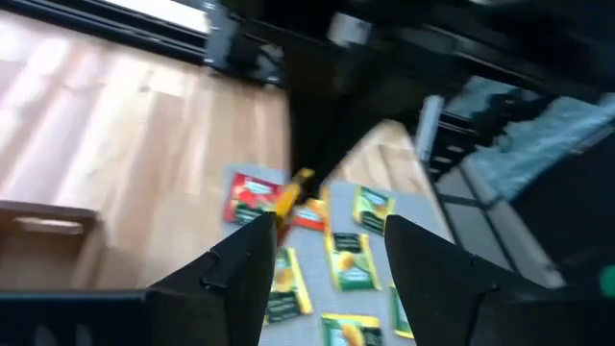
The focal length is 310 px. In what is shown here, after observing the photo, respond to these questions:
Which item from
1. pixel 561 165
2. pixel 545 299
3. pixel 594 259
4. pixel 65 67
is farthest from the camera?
pixel 561 165

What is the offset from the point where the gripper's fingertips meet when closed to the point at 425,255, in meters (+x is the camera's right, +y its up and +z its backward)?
(0.019, -0.001, 0.032)

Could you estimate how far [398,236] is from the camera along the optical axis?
93 millimetres

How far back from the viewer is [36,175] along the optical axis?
31.4cm

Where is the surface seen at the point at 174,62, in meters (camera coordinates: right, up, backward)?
(-0.220, 0.184, -0.504)

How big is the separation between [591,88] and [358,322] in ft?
1.06

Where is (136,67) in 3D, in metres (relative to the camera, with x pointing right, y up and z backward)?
(-0.259, 0.162, -0.463)

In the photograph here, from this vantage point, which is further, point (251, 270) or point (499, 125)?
point (499, 125)

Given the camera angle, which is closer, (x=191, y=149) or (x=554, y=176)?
(x=191, y=149)

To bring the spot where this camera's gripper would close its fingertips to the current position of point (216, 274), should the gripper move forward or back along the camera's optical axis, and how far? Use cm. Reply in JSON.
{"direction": "back", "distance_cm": 4.6}

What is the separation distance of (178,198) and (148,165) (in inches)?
2.21

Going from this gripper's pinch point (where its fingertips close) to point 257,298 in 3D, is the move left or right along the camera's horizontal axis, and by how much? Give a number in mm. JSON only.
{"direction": "left", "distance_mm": 23}

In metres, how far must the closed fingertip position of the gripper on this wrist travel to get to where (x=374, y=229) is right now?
0.36

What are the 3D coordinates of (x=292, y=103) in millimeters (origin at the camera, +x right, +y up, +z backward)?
(-6, 26, -113)

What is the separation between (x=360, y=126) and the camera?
0.12 meters

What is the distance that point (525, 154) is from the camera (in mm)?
2213

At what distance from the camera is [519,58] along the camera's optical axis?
0.11 metres

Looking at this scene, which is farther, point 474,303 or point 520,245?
point 520,245

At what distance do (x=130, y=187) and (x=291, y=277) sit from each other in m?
0.21

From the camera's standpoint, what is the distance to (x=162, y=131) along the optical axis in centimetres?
41.2

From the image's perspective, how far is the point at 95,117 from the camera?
15.06 inches

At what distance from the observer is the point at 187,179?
0.38 meters

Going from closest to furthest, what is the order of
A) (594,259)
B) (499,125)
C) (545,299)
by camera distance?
(545,299), (499,125), (594,259)

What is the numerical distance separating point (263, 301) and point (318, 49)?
75mm

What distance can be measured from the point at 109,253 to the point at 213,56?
1.158 ft

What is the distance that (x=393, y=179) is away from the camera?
557 mm

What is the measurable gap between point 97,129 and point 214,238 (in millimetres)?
198
